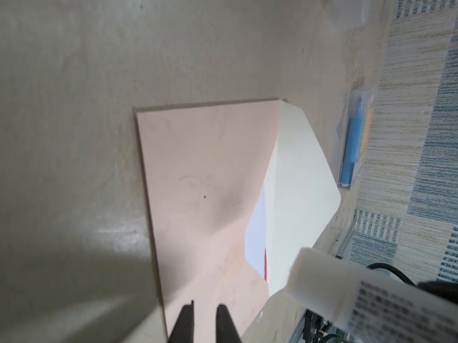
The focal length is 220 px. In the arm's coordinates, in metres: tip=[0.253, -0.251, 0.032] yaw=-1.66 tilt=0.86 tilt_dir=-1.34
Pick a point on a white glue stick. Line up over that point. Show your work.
White glue stick: at (423, 330)
Spot straight below the gripper: (174, 298)
Error right in the image ≈ 0.030 m
Error up in the image ≈ 0.015 m, ignoring height (the point only appears below the landing spot because of the viewpoint)
Image right, in the arm's axes = (cos(yaw), sin(yaw)) = (cos(-1.66), sin(-1.66)) = (-0.089, -0.996)
Image up, in the arm's axes = (-sin(yaw), cos(yaw)) = (0.996, -0.089)
Move = error right × image right + error up × image up = 0.030 × (-0.089, -0.996) + 0.015 × (0.996, -0.089) = (0.012, -0.031) m
New position = tip + move = (0.253, -0.251) + (0.012, -0.031) = (0.265, -0.282) m
Distance to move = √(0.012² + (-0.031)²) = 0.033 m
Lined up to begin with (within 0.02 m)? 0.033 ≥ 0.02, so no
